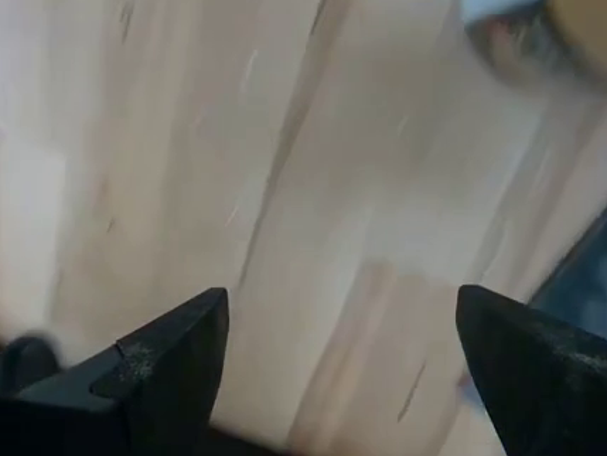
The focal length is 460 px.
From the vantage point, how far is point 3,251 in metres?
0.21

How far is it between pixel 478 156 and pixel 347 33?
0.07 meters

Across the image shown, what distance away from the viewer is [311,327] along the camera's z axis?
20.2cm

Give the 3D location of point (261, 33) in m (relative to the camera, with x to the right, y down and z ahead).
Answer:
(-0.016, -0.071, 0.167)

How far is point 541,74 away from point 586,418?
12.9cm

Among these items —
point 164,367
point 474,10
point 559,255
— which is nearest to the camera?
point 164,367

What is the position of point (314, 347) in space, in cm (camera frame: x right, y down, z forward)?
(0.5, 5.3, 20.5)

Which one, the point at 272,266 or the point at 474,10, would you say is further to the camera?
the point at 272,266

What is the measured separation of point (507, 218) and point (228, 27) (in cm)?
12.7

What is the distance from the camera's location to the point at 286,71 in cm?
17.0

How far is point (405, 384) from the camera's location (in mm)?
204

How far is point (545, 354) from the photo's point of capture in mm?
74

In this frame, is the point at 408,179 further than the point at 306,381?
No

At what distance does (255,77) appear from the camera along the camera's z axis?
0.565ft

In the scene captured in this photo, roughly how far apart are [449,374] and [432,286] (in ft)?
0.14

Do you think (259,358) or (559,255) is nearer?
(559,255)

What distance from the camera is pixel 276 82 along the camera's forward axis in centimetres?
17.2

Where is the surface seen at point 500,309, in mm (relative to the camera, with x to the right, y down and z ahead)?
(38, 16, 90)

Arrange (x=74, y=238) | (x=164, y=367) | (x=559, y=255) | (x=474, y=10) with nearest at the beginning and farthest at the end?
(x=164, y=367)
(x=474, y=10)
(x=559, y=255)
(x=74, y=238)

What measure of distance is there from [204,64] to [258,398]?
15.1 centimetres

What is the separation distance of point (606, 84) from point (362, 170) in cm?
8.7

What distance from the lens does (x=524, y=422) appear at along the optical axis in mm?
80

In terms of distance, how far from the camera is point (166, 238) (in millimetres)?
199
